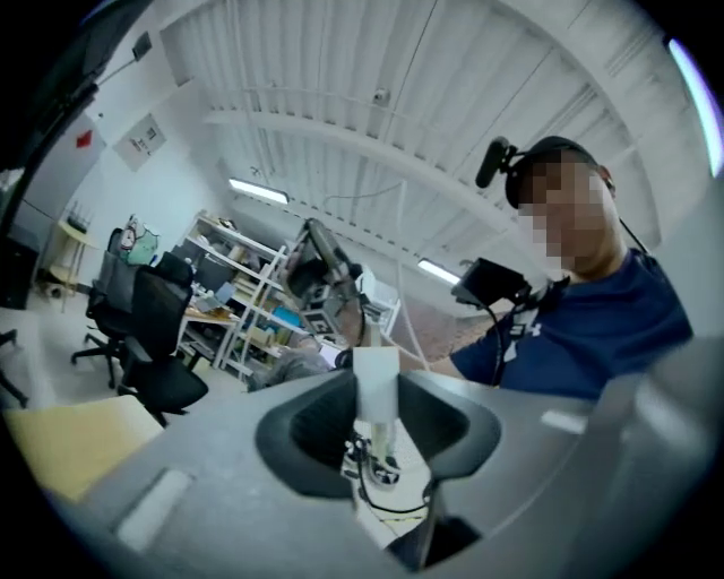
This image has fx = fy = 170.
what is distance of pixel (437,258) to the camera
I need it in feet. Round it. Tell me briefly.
The depth of pixel (437,258) is 9 feet.
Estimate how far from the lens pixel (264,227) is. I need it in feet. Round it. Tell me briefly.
The distance between the lens and pixel (264,227) is 10 feet.
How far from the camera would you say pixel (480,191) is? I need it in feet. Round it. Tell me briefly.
Measured from the camera, pixel (480,191) is 5 feet away.
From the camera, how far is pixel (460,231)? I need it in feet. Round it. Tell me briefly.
Pixel (460,231) sits 7 feet from the camera.
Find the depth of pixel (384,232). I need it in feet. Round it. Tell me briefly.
Along the camera's viewing axis, pixel (384,232) is 9 feet out.
